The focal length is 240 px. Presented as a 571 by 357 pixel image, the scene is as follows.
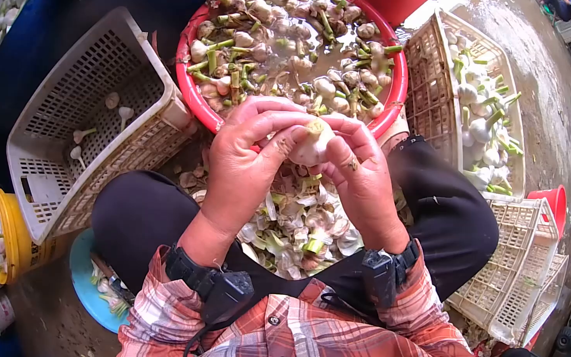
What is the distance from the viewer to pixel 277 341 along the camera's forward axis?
0.657 ft

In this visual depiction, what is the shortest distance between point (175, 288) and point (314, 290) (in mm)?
247

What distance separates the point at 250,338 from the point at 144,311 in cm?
12.8

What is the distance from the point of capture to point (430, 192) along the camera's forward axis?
37.6cm

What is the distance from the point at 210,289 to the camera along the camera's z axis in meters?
0.213

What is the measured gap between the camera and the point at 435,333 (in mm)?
213

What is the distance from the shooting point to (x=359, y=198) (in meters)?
0.241

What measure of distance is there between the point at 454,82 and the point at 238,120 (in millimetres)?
526

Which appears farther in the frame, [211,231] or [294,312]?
[294,312]

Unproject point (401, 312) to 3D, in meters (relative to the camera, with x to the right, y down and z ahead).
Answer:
(0.152, 0.172, 0.250)

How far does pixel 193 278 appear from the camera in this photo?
0.694ft

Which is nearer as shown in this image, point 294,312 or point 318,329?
point 318,329

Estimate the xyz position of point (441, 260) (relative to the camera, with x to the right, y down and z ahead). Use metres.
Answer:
(0.239, 0.122, 0.295)

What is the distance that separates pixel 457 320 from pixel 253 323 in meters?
1.070

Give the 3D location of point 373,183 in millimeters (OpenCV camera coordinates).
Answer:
(91, 4, 239)

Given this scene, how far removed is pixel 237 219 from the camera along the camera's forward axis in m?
0.216

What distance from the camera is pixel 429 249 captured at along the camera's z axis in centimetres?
32.2

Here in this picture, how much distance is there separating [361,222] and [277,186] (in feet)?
1.207

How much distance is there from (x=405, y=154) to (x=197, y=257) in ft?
1.637

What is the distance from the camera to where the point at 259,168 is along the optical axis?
21.6 centimetres
